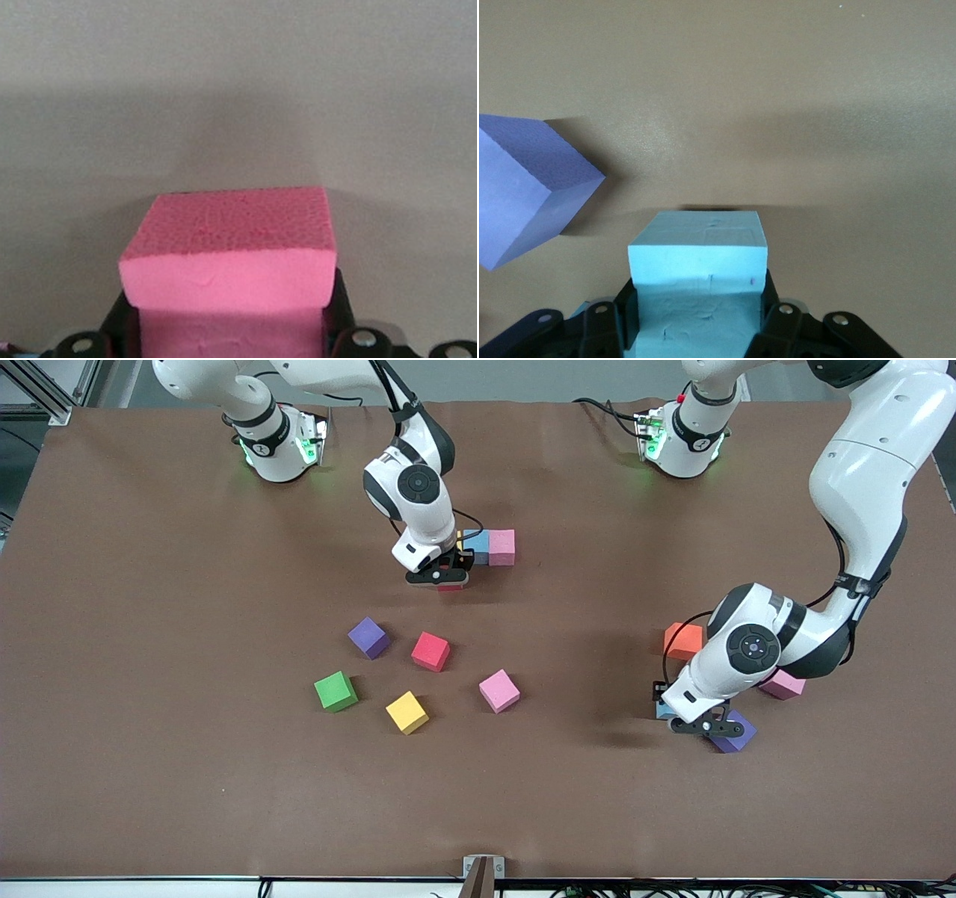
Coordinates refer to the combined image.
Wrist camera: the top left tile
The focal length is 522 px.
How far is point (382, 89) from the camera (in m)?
0.180
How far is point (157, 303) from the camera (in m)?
0.134
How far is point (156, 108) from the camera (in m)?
0.186
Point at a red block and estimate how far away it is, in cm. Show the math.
Location: (230, 251)
Opposite edges: (125, 251), (336, 251)
Span in pixels = 336 − 125 = 211 px
True span ≈ 5.5 cm
Depth = focal length × true span / span in pixels = 522 × 5.5 / 211 = 13.6 cm
